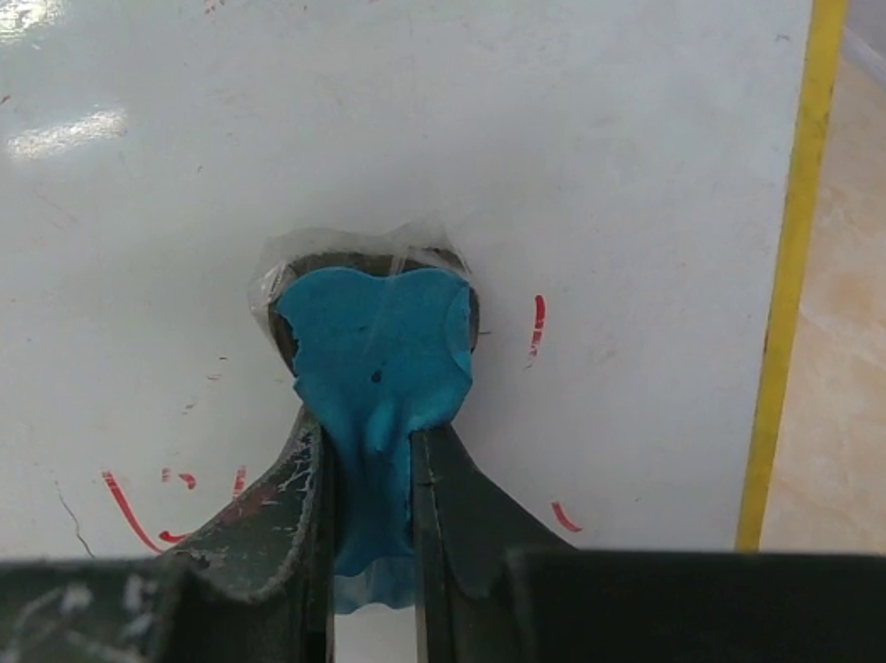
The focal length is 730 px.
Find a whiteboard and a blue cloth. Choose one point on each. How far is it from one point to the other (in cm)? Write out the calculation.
Whiteboard: at (37, 103), depth: about 11.8 cm
Blue cloth: at (380, 324), depth: about 11.7 cm
Offset in the image plane: about 6.7 cm
Depth offset = 11.8 - 11.7 = 0.1 cm
Total distance = sqrt(offset in the image plane^2 + depth offset^2) = sqrt(6.7^2 + 0.1^2) = 6.7 cm
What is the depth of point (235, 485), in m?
0.15
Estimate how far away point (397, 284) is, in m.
0.12
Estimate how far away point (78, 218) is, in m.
0.12
